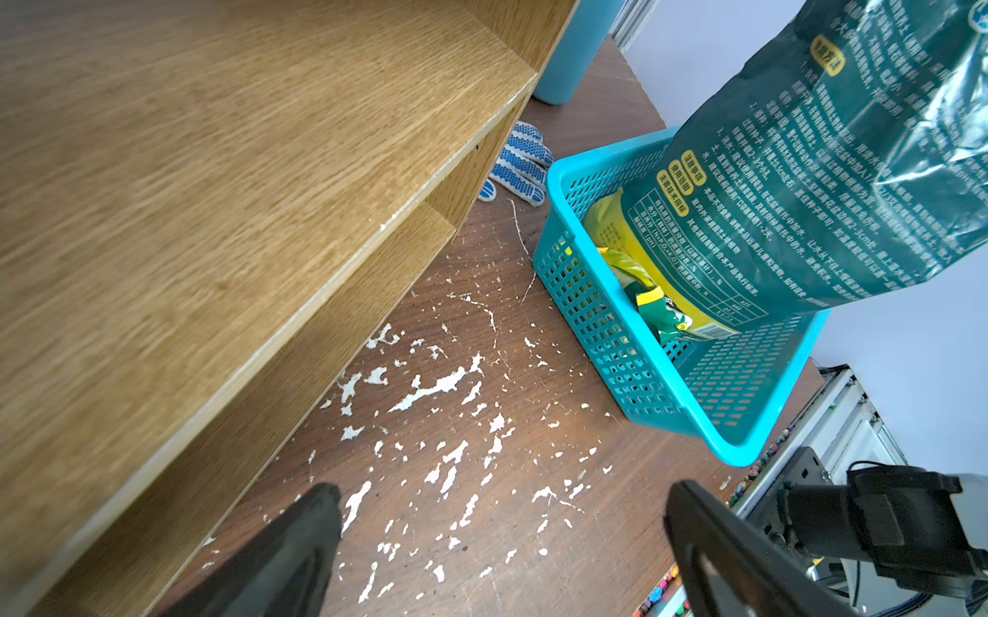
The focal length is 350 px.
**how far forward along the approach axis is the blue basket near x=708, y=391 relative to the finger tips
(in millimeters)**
208 millimeters.

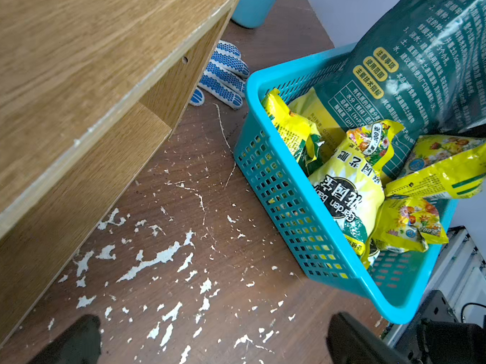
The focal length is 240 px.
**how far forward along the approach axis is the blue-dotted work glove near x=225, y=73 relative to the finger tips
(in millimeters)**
347 millimeters.

